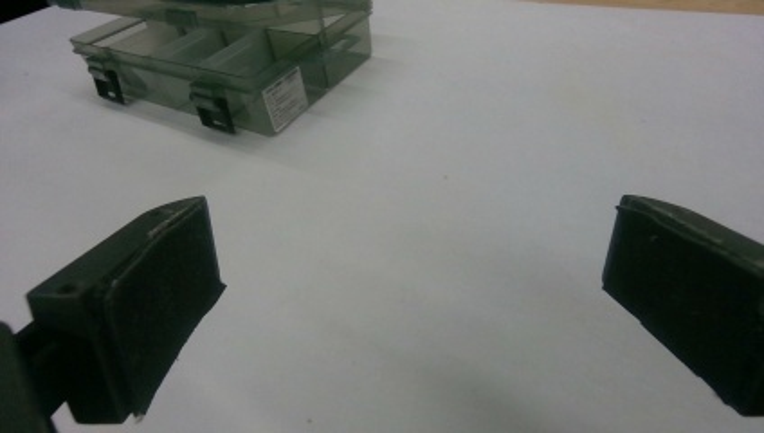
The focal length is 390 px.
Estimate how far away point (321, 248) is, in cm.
18.2
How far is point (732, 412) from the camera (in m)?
0.12
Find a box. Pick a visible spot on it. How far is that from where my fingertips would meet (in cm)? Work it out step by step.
Where the fingertips would meet: at (412, 239), depth ≈ 11.2 cm
Box: at (224, 58), depth ≈ 25.6 cm
Ahead = object depth − fingertip depth = 25.6 − 11.2 = 14.4 cm
Right of the fingertips ≈ -11.2 cm
Down from the fingertips ≈ -11.0 cm
Total distance = √(ahead² + right² + down²) = √(14.4² + (-11.2)² + (-11.0)²) = 21.3 cm
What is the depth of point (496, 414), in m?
0.12
